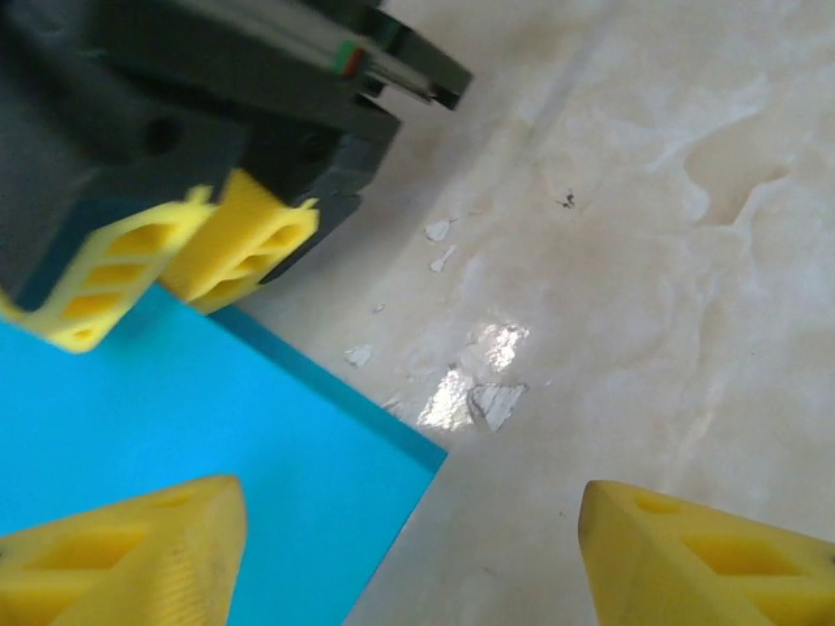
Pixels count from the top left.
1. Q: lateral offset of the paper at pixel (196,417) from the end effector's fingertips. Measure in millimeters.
Left: 51 mm.
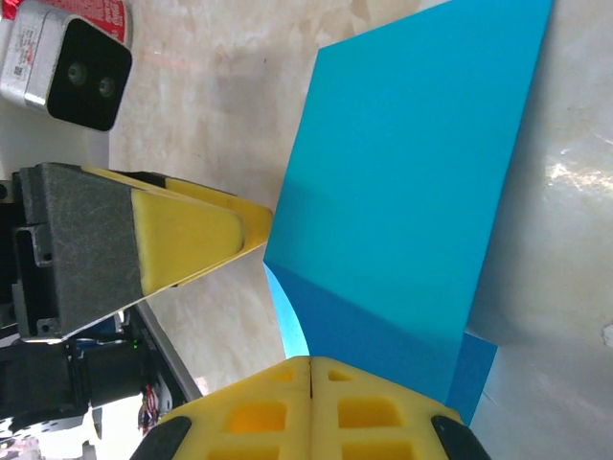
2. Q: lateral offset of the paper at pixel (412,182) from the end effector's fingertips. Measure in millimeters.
Right: 32 mm.
